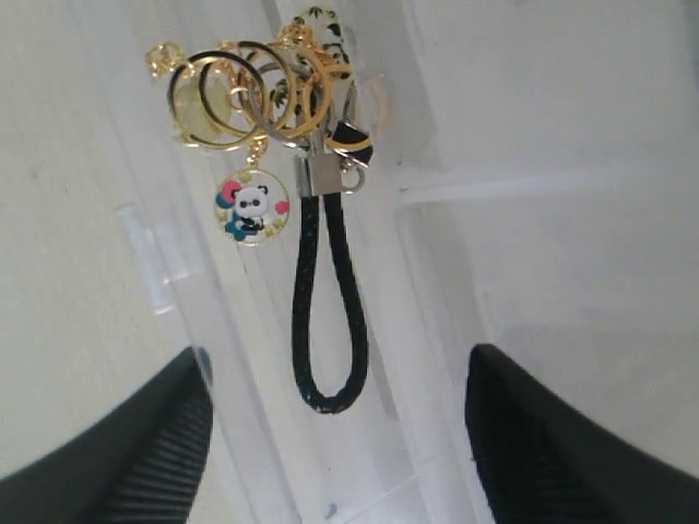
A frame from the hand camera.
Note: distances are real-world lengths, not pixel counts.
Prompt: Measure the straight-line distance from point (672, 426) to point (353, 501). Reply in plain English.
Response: They're about 6.7 inches apart.

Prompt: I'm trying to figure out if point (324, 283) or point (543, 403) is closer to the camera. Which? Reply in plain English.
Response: point (543, 403)

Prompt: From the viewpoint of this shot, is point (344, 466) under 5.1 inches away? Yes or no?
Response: No.

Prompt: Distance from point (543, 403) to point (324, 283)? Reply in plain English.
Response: Best guess: 7.4 inches.

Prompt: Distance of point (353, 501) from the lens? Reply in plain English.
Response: Close to 11.4 inches.

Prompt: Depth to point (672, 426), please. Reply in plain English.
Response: 11.1 inches, roughly.

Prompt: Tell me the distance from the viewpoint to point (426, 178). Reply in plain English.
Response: About 12.0 inches.

